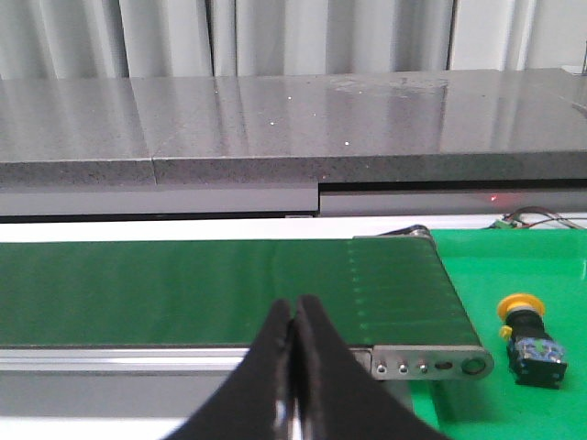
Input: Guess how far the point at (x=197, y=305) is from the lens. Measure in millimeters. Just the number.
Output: 360
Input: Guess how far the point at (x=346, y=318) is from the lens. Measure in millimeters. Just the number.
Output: 339
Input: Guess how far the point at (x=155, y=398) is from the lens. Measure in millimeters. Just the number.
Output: 368
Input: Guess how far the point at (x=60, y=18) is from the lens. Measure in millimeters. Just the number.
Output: 1103
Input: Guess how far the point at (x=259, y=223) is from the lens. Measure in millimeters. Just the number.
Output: 628
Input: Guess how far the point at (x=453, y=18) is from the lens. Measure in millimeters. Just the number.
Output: 1100
